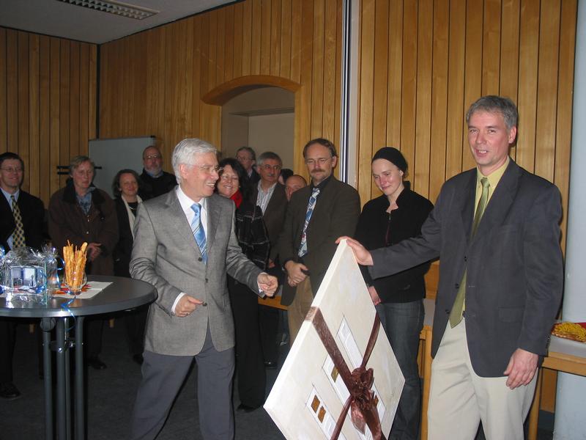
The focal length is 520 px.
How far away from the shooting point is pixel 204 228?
2.57 metres

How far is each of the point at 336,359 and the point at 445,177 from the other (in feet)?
10.5

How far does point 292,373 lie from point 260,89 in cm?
855

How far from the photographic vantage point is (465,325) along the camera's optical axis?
6.64 ft

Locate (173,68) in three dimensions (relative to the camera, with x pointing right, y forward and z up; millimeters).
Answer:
(-1546, 6758, 1953)

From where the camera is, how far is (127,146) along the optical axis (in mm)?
7270

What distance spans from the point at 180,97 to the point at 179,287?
15.5 ft

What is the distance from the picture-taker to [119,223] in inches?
189

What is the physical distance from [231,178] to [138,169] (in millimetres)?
3989

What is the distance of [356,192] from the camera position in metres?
3.45

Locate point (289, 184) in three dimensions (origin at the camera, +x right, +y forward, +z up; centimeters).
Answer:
(-3, 482, 33)

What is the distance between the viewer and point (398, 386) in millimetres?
1818

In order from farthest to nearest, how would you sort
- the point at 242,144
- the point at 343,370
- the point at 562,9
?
1. the point at 242,144
2. the point at 562,9
3. the point at 343,370

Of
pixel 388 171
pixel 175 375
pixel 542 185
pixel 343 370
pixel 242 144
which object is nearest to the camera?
pixel 343 370

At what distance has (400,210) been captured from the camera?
2963mm

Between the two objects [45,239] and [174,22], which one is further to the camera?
[174,22]

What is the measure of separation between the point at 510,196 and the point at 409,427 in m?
1.65

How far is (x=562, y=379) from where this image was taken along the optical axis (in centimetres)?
293

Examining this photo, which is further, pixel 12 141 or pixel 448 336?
pixel 12 141

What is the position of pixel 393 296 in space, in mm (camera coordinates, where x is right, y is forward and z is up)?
(549, 2855, -418)

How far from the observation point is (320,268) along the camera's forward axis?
326 cm

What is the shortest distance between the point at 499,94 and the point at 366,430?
3131 millimetres

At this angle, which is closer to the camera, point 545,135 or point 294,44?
point 545,135
